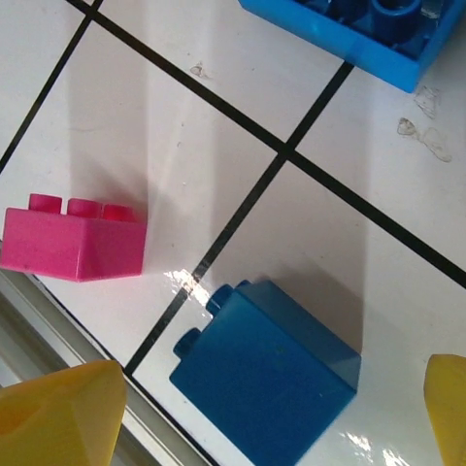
The pink lego at pixel (94, 242) is positioned to the gripper's left.
The end effector points straight at the blue lego at pixel (267, 373) after shifting 1 millimetre to the left and 1 millimetre up.
The fingertips would draw even with the pink lego at pixel (94, 242) after a forward move of 35 millimetres.
In the wrist view, the vertical jog that puts the tool tip in line with the pink lego at pixel (94, 242) is 19 millimetres up.
